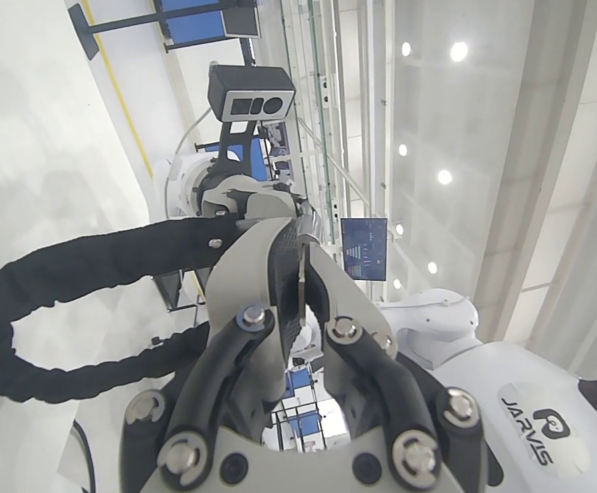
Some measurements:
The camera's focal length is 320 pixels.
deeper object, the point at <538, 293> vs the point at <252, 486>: the point at <538, 293>
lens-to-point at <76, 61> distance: 0.44 m
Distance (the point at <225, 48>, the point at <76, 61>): 3.97 m
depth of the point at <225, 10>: 2.02 m
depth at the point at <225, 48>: 3.75 m
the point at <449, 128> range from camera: 4.69 m
